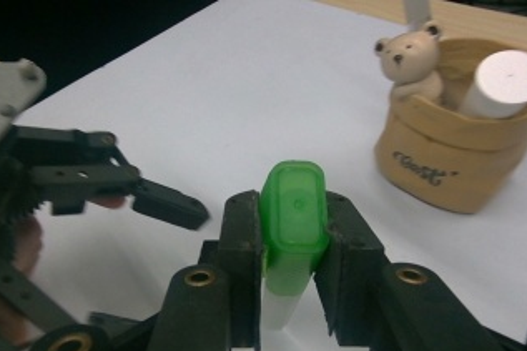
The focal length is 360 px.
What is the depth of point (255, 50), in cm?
40.5
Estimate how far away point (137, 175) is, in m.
0.19
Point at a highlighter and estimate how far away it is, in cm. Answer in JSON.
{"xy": [293, 218], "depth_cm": 8.8}
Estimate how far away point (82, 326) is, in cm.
6.1
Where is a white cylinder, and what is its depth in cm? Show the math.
Position in the image: (506, 79)
Edge pixels: (497, 116), (521, 51)
Apparent size = √((521 − 497)² + (116 − 51)²) = 69 px
Actual size ≈ 2.9 cm
Distance from the camera = focal length × actual size / apparent size = 360 × 2.9 / 69 = 15.1 cm
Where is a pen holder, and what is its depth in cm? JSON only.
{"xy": [469, 145], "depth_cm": 18.1}
